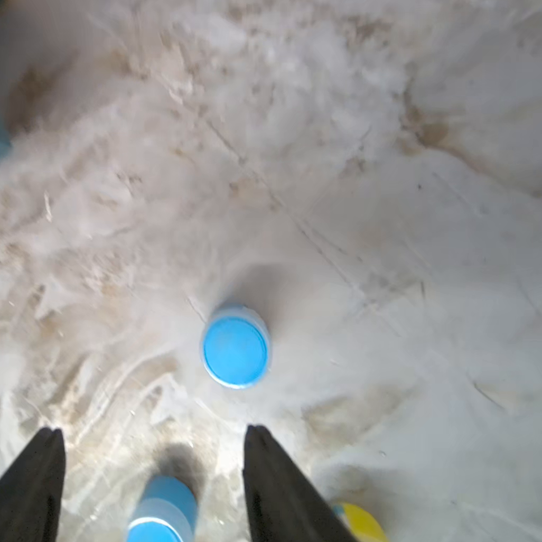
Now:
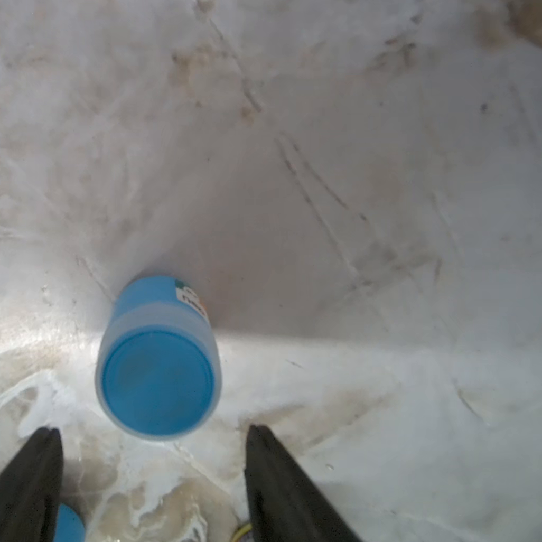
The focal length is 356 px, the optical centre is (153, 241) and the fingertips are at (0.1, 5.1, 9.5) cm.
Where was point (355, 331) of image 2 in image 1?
[374, 337]
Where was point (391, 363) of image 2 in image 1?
[409, 361]
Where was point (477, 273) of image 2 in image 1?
[454, 289]
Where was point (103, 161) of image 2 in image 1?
[196, 241]
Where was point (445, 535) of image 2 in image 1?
[513, 531]
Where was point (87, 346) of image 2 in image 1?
[192, 354]
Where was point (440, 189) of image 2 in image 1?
[407, 237]
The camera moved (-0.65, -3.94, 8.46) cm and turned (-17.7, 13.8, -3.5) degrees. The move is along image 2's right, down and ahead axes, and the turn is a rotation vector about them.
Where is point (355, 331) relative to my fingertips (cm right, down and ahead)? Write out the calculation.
Same point in image 1: (374, 337)
Lens distortion: small
Corrected for the turn = (374, 337) rotated by (17.7, -13.8, 3.5) degrees = (261, 229)
Parallax in y = 229 − 331 = -102 px
Pixels from centre = 229 − 241 = -12 px
Depth = (focal length × move down − pixels from centre × move ahead) ÷ parallax = (356 × (-3.94) − (-12) × 8.46) ÷ (-102) = (-1402.64 − (-101.52)) ÷ (-102) = -1301.12 ÷ (-102) = 12.8 cm
Right of the camera ≈ 7.3 cm
Down from the camera ≈ 3.0 cm
Offset = (right, down, depth) − fingertips = (7.3, 3.0, 12.8) − (0.1, 5.1, 9.5) = (7.2, -2.1, 3.3) cm
Between the fingers? no
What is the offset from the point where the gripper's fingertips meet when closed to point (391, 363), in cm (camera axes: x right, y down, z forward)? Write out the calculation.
Same point in image 1: (409, 361)
Lens distortion: small
Corrected for the turn = (409, 361) rotated by (17.7, -13.8, 3.5) degrees = (284, 250)
Parallax in y = 250 − 363 = -113 px
Pixels from centre = 250 − 241 = 9 px
Depth = (focal length × move down − pixels from centre × move ahead) ÷ parallax = (356 × (-3.94) − 9 × 8.46) ÷ (-113) = (-1402.64 − 76.14) ÷ (-113) = -1478.78 ÷ (-113) = 13.1 cm
Right of the camera ≈ 8.8 cm
Down from the camera ≈ 4.2 cm
Offset = (right, down, depth) − fingertips = (8.8, 4.2, 13.1) − (0.1, 5.1, 9.5) = (8.7, -0.9, 3.6) cm
Between the fingers? no
